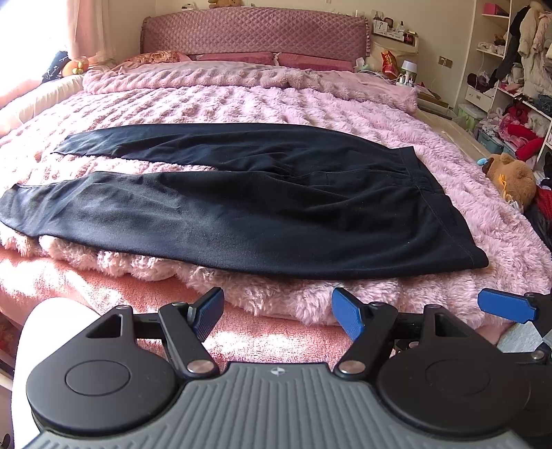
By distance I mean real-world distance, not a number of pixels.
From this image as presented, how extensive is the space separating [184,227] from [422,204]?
349 mm

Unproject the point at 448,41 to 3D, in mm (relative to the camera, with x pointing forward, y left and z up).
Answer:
(1551, -1661, 1824)

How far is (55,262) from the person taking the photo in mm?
259

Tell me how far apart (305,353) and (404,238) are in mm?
198

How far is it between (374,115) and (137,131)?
631 millimetres

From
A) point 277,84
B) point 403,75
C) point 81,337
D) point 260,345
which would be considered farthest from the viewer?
point 403,75

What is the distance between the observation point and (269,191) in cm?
33.4

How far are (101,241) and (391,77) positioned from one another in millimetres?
1999

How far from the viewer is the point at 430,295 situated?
9.89 inches

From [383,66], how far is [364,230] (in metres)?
1.911

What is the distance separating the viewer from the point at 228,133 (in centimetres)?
49.3

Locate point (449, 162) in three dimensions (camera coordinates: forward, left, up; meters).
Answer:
(0.493, -0.405, 0.160)

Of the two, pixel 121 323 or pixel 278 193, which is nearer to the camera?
pixel 121 323

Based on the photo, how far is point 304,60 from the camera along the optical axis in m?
1.579

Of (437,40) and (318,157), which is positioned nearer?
(318,157)

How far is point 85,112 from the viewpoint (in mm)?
672

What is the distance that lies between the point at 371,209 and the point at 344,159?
14.3cm

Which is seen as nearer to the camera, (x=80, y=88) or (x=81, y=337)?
(x=81, y=337)

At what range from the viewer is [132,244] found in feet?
0.867

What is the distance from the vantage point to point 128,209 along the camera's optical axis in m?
0.300

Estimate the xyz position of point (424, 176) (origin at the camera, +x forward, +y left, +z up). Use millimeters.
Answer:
(427, -282, 103)

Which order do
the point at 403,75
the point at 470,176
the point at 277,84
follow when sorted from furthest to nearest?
the point at 403,75 → the point at 277,84 → the point at 470,176

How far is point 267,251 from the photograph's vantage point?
277mm
